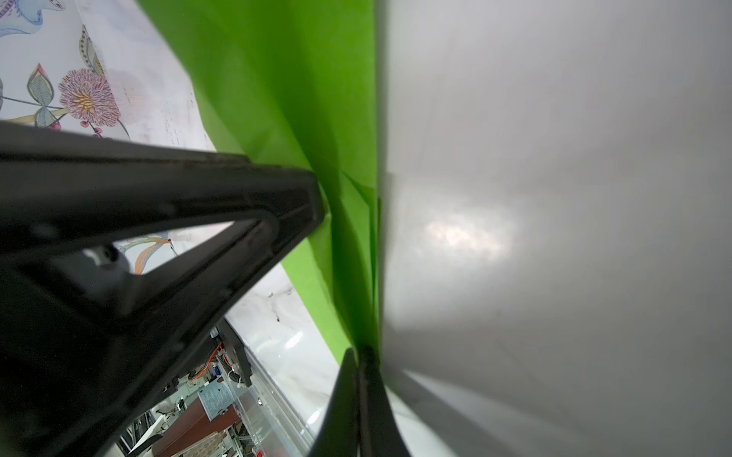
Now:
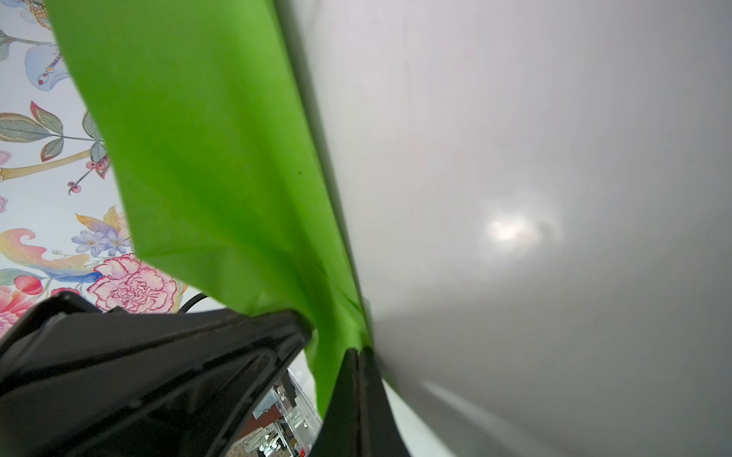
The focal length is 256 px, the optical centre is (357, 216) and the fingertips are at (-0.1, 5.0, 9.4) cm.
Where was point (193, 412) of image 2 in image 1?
[128, 314]
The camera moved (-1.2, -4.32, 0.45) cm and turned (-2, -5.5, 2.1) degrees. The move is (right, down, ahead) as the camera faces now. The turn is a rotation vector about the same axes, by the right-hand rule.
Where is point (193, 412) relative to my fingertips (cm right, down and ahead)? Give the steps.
Match in image 1: (128, 314)
Lens distortion: small
Corrected for the turn = (128, 314) rotated by (2, 5.5, -2.1) degrees = (174, 304)
Disparity in y = 304 - 412 = -108 px
Pixels from centre = 304 - 216 = 88 px
Depth = (focal length * move down - pixels from centre * move ahead) / disparity = (256 * (-4.32) - 88 * 0.45) / (-108) = (-1105.92 - 39.6) / (-108) = -1145.52 / (-108) = 10.6 cm
Right of the camera: about -6.8 cm
Down from the camera: about 7.6 cm
From the fingertips = (right, down, depth) - fingertips = (-6.8, 7.6, 10.6) - (-0.1, 5.0, 9.4) = (-6.7, 2.6, 1.2) cm
Between the fingers? no
